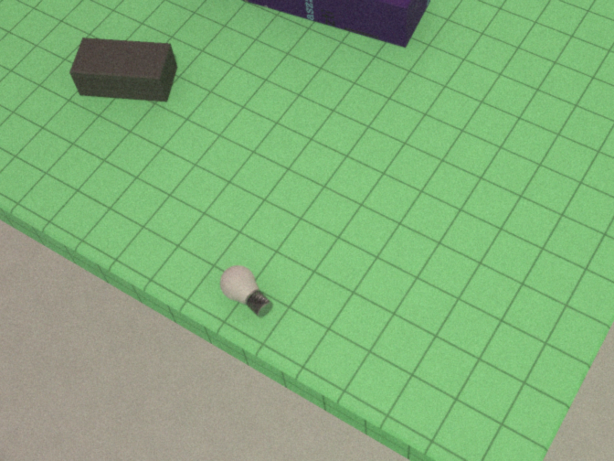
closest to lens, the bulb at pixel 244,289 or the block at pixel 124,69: The bulb.
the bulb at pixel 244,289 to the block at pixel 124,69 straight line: 188 mm.
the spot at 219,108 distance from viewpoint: 613 mm.
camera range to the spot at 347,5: 617 mm.
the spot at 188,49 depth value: 643 mm.
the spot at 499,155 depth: 574 mm.
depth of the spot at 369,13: 614 mm.
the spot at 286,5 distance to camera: 647 mm.
